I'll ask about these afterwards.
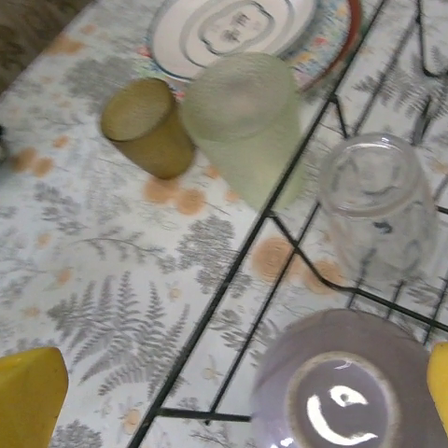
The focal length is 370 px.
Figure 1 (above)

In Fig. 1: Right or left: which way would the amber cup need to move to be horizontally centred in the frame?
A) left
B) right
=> B
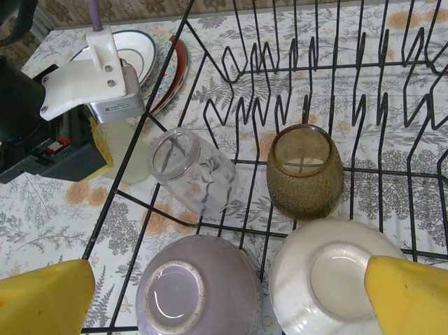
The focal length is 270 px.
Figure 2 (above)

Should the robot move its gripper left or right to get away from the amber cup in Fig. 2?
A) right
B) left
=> B
